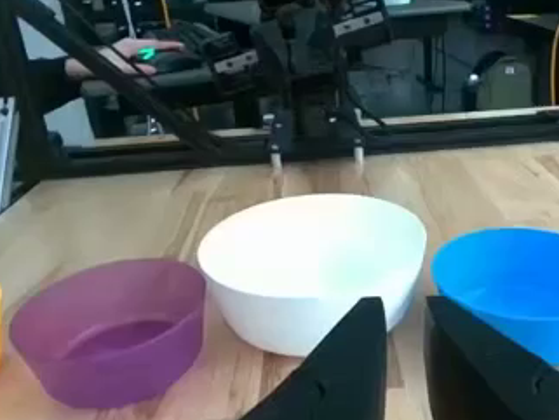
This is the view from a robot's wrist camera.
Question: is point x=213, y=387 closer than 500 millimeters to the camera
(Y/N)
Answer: Y

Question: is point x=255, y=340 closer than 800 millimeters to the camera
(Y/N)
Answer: Y

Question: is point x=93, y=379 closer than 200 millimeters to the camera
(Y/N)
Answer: N

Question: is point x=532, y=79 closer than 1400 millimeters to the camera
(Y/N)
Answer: N

